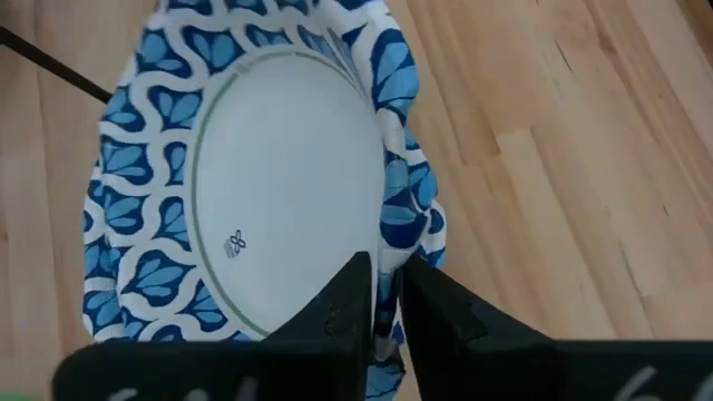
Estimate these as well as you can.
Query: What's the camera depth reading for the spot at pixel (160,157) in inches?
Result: I'd estimate 7.6 in.
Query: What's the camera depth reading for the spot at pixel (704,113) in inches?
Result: I'd estimate 8.8 in.
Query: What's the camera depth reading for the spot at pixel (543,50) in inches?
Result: I'd estimate 9.9 in.
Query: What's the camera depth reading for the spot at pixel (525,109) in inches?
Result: I'd estimate 9.7 in.
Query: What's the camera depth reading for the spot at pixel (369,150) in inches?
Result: I'd estimate 5.1 in.
